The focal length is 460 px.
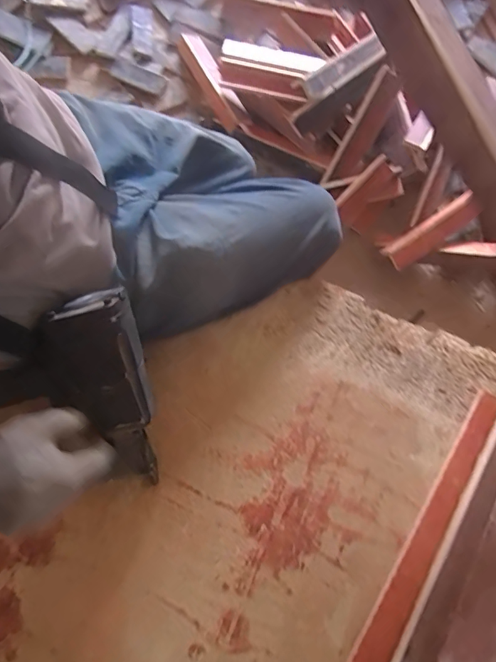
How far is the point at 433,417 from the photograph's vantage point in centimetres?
60.0

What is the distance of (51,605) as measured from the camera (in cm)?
54.0

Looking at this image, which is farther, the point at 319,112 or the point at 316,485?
the point at 319,112

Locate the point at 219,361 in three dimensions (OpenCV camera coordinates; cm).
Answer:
(-3.7, 4.0, 61.0)

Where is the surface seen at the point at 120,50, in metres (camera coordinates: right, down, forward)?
(-0.401, -0.879, 1.462)

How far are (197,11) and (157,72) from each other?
0.255 metres

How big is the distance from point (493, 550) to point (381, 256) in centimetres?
95.2

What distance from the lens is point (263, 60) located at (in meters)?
1.339

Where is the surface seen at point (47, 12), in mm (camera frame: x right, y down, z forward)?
(-630, -1000, 1466)

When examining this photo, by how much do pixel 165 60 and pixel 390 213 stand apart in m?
0.838

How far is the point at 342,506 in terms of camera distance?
568mm

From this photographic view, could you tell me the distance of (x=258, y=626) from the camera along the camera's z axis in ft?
1.750

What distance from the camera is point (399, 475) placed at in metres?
0.579

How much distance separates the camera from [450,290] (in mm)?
1336

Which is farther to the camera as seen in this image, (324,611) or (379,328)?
(379,328)

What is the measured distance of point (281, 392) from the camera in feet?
1.974

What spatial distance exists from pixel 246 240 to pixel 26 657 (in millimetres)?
555

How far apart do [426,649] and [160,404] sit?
0.414 meters

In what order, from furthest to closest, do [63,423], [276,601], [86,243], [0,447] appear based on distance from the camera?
[276,601]
[86,243]
[63,423]
[0,447]

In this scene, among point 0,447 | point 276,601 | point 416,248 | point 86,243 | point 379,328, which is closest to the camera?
point 0,447

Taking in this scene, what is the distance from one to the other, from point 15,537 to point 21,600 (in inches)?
2.81

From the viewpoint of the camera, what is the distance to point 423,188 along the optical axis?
132.9 cm
